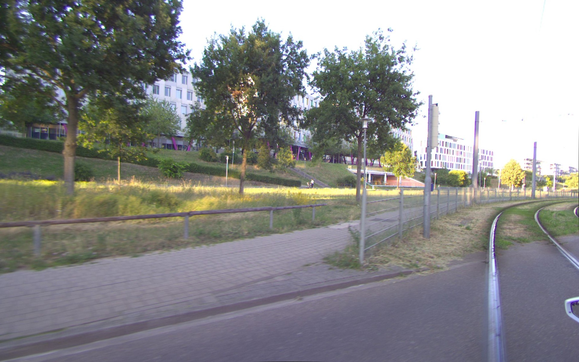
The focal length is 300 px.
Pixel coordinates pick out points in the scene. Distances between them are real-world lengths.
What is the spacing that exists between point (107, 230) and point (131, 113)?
7.56 meters

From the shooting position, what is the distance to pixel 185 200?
10.7m

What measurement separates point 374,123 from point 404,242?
15.2 m

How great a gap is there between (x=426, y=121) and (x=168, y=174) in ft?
144

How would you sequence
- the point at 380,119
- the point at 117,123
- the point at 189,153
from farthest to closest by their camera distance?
the point at 189,153 > the point at 380,119 > the point at 117,123

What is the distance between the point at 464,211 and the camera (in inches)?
570

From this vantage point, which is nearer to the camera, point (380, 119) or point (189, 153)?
point (380, 119)

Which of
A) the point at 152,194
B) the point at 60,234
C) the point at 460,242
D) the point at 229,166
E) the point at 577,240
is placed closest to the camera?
the point at 60,234

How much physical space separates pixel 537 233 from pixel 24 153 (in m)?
52.7

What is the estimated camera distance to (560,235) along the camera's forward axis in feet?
28.7

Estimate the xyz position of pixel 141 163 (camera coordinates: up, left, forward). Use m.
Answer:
(2.87, 23.25, 45.96)

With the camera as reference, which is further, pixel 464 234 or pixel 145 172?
pixel 145 172

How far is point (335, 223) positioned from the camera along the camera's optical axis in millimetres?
9672

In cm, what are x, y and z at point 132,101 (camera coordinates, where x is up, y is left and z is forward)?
(311, 627, 1171)

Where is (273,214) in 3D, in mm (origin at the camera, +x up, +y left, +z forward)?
(-1091, 655, 10645)

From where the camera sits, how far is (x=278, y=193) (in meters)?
12.2

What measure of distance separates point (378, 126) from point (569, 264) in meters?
14.6

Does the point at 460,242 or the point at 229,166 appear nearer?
the point at 460,242

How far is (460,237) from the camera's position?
7778 millimetres

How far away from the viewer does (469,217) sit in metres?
11.7

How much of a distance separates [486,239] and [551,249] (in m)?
1.34

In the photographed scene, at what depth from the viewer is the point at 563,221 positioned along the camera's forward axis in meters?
11.1

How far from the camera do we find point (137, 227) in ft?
22.5
